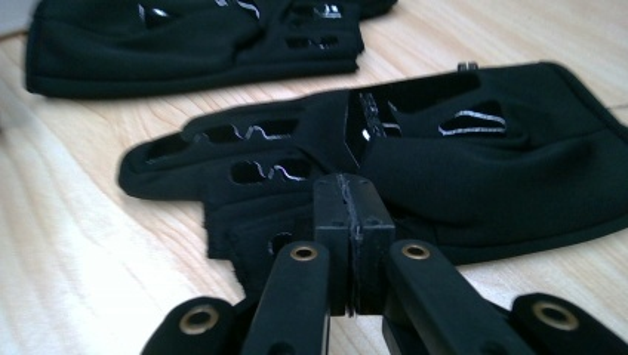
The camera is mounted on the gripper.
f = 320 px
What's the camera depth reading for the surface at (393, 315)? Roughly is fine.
0.07 m from the camera.

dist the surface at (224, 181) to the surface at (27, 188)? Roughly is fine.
My estimate is 0.10 m.

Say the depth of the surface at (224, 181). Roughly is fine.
That's 0.12 m.

